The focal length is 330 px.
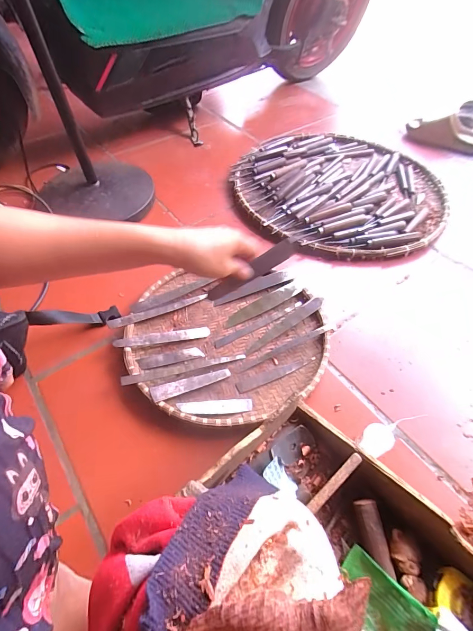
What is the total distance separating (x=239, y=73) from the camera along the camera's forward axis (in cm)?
98.5

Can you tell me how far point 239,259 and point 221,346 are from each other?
0.684 feet

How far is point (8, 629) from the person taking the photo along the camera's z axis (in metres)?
0.18

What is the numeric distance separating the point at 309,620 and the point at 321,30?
1.40 metres

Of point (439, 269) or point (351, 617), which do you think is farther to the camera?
point (439, 269)

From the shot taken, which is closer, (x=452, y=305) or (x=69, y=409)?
(x=69, y=409)

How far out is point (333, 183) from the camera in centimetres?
81.6

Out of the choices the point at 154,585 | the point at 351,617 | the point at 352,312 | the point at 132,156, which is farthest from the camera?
the point at 132,156

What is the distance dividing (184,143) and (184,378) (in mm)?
785

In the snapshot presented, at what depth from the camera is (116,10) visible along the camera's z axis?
2.431 ft

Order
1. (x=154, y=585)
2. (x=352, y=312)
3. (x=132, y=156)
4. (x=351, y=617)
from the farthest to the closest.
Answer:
(x=132, y=156), (x=352, y=312), (x=154, y=585), (x=351, y=617)

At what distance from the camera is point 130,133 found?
3.555ft

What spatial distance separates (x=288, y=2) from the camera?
92.1 centimetres

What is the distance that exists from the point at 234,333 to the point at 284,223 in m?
0.31

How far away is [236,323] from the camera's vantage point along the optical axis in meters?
0.60

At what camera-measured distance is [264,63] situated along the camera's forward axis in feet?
3.40

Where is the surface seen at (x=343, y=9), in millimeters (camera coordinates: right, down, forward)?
(327, -939, 1014)

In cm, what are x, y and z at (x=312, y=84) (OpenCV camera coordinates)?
(29.0, -87.3, 125.1)

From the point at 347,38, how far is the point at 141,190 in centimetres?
95.9

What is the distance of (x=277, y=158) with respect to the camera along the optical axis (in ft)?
2.86

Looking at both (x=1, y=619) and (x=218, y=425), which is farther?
(x=218, y=425)

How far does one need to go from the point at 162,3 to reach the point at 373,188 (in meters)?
0.65

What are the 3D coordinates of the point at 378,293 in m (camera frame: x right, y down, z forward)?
(0.277, -0.044, 0.646)
